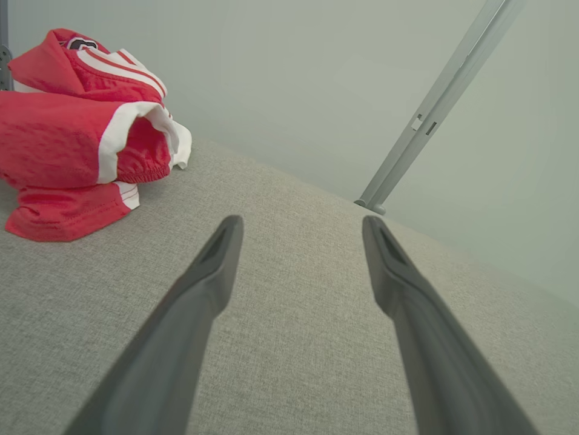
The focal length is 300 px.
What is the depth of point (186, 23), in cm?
55.7
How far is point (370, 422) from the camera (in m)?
0.202
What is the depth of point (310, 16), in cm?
54.7
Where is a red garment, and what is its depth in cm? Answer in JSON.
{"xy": [79, 135], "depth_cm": 18.3}
